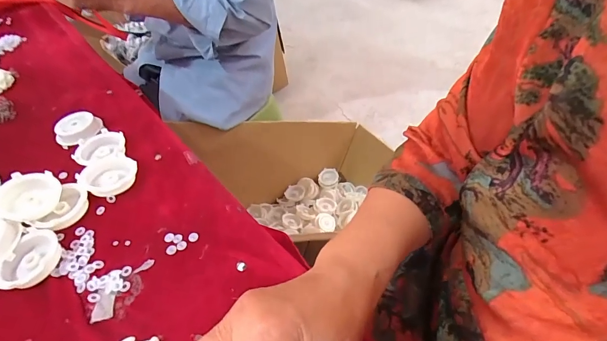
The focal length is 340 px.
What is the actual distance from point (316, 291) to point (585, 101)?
18.2 cm

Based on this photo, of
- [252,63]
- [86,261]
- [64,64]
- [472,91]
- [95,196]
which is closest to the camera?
[472,91]

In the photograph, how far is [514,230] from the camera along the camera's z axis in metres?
0.212

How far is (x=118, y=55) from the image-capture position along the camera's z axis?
1.436 m

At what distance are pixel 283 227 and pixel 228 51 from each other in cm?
44.8

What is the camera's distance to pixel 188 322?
28.3cm

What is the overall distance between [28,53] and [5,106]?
216 mm

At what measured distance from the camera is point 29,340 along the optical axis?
0.947 ft

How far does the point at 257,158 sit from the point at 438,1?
1.701 meters

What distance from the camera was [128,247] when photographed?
342mm

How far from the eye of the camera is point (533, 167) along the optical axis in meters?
0.212

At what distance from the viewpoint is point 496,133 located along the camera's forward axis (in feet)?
0.818

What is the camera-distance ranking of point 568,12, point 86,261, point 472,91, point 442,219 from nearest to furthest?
point 568,12 → point 472,91 → point 442,219 → point 86,261

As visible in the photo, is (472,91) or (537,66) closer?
(537,66)

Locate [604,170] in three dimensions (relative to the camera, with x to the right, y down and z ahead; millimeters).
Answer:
(148, 0, 165)

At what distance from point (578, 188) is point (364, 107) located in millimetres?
1382

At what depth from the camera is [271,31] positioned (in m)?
0.730

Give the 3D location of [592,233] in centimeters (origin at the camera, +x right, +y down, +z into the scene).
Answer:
(16.0, 3.5, 18.6)

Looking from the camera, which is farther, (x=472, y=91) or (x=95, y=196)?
(x=95, y=196)

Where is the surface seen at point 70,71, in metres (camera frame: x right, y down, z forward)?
(-0.409, -0.175, 0.608)

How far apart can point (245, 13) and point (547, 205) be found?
600 mm

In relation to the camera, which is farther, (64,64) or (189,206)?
(64,64)

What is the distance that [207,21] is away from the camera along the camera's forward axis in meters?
0.643
